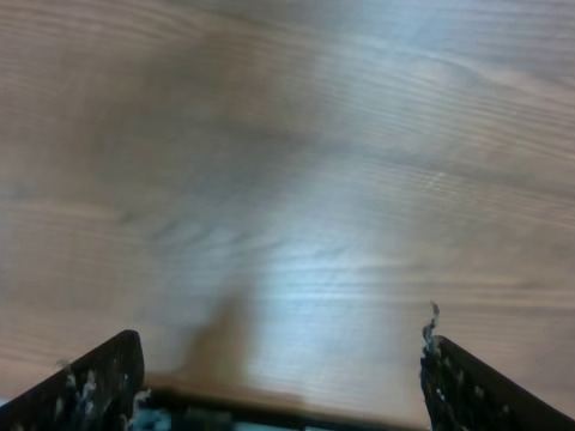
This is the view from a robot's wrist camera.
farther from viewpoint the spot at pixel column 268, row 412 vs the spot at pixel column 132, row 299 = spot at pixel column 268, row 412
estimated depth of the spot at pixel column 556, row 237 (inches) = 12.8
the spot at pixel column 355, row 140 distance from lens (inches) = 11.7
the spot at pixel column 234, row 89 depth from viewpoint (inches) = 11.2
distance from camera to the spot at pixel column 330, row 266 (inches) = 13.5
camera-to-spot at pixel column 30, row 24 distance (inches) = 10.7
the spot at pixel column 330, row 266 distance from the spot at pixel column 132, row 299 (inches) = 7.3
